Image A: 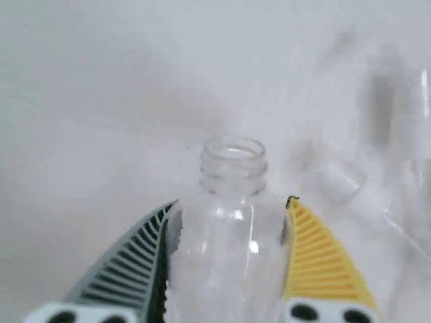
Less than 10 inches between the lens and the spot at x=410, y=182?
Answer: yes
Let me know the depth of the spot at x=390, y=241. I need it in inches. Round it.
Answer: Around 7 inches.
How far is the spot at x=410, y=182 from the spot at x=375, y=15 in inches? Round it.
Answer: It's about 3 inches.
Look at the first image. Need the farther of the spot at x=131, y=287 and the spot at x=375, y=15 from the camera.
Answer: The spot at x=375, y=15 is the farther one.
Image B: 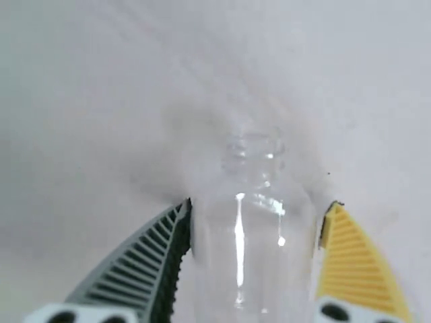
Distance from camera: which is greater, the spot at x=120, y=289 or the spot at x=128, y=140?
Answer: The more distant is the spot at x=128, y=140.
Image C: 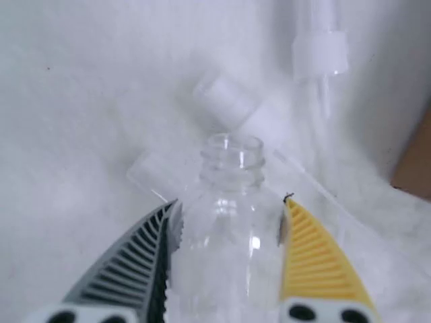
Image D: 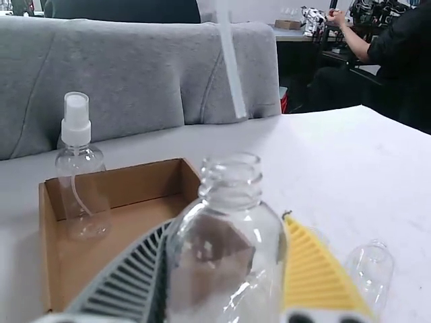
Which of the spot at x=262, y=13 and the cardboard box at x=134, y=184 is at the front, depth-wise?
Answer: It's the cardboard box at x=134, y=184.
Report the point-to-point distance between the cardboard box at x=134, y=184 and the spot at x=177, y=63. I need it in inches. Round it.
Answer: I get 10 inches.
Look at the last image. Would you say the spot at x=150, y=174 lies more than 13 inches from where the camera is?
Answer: yes
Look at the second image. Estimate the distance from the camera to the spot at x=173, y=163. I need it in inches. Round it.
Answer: Depth: 5 inches.
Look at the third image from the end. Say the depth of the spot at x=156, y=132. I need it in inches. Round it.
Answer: 5 inches, roughly.
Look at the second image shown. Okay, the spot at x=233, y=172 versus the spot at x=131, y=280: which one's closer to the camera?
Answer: the spot at x=131, y=280
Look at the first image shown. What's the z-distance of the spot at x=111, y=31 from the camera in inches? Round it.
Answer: 6 inches or so.
